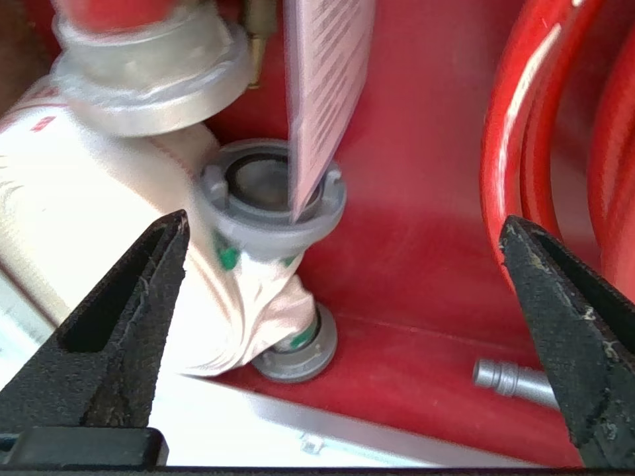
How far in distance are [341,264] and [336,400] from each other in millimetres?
153

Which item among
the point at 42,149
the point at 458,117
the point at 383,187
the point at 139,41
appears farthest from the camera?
the point at 383,187

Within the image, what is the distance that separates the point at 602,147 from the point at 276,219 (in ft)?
0.623

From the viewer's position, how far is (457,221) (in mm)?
390

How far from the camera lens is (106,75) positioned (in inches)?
8.27

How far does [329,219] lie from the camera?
308 millimetres

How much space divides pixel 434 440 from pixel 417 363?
118mm

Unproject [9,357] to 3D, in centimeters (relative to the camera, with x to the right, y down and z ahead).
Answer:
(-32.9, 12.8, 45.0)

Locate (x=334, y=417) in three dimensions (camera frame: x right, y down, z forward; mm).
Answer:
(15, 169, 403)

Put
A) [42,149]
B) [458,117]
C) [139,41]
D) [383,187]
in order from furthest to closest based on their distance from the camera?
[383,187] > [458,117] > [42,149] > [139,41]

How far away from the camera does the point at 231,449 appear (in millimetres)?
403

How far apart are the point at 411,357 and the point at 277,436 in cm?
19.0

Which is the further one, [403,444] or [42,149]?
[403,444]

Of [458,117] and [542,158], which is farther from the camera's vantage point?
[458,117]

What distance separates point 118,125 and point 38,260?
0.196 meters

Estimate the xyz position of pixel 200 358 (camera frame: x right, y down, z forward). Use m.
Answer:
(-0.113, 0.116, 0.412)

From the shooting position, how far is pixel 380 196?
15.21 inches

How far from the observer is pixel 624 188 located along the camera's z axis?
0.181m

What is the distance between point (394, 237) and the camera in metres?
0.421

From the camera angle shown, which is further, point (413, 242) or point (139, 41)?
point (413, 242)

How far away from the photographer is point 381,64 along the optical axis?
0.295m

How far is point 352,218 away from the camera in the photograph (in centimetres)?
41.4

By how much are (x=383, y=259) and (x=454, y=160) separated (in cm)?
14.1
